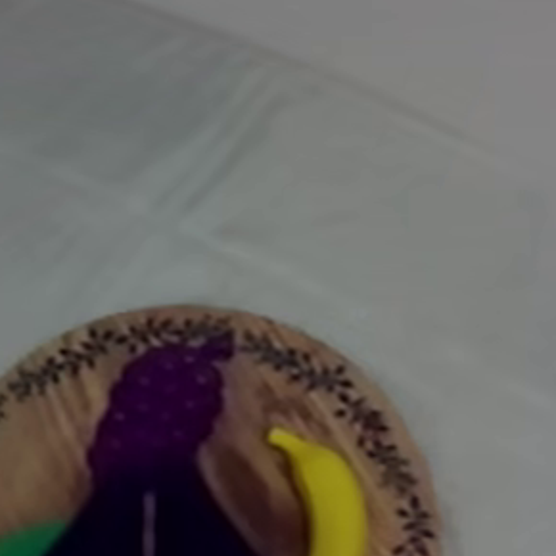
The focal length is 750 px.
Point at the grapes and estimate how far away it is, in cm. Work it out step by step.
Location: (162, 405)
Edges: (109, 391), (212, 429)
Size in pixels = √((212 - 109)² + (429 - 391)²) = 110 px
Real size ≈ 6.6 cm
Distance from the camera = focal length × real size / size in pixels = 750 × 6.6 / 110 = 45.0 cm
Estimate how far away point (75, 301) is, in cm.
51.1
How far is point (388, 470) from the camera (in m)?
0.425
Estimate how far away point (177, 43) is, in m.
0.625
